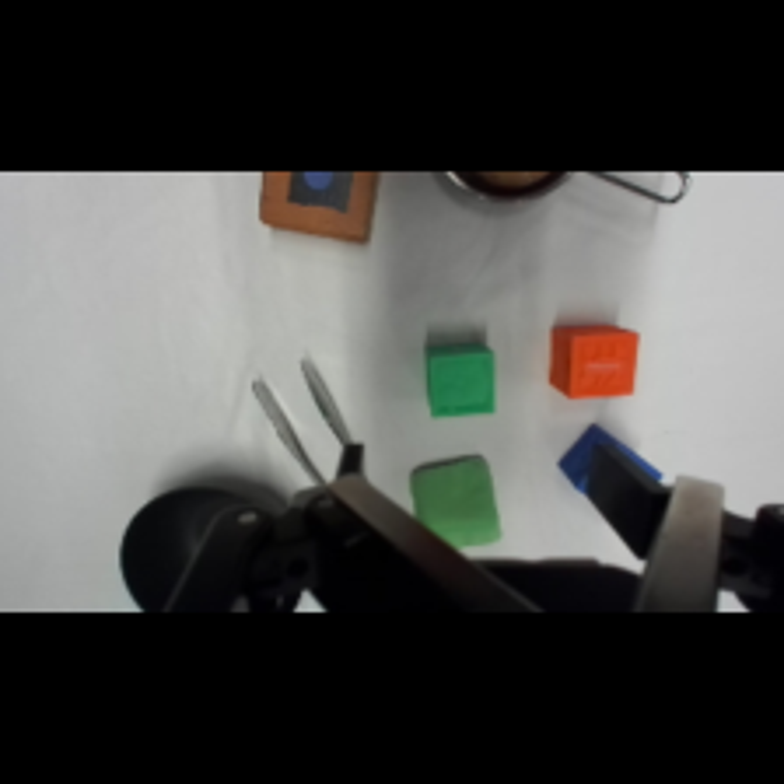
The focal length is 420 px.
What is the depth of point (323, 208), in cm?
35.9
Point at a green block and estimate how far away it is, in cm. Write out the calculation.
Location: (460, 376)
Opposite edges: (428, 381), (491, 381)
Span in pixels = 491 - 428 = 63 px
Real span ≈ 5.5 cm
Distance from the camera = focal length * real span / span in pixels = 420 * 5.5 / 63 = 36.7 cm
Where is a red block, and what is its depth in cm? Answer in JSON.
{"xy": [593, 362], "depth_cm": 36.3}
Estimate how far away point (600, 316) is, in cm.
40.5
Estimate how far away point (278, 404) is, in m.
0.43
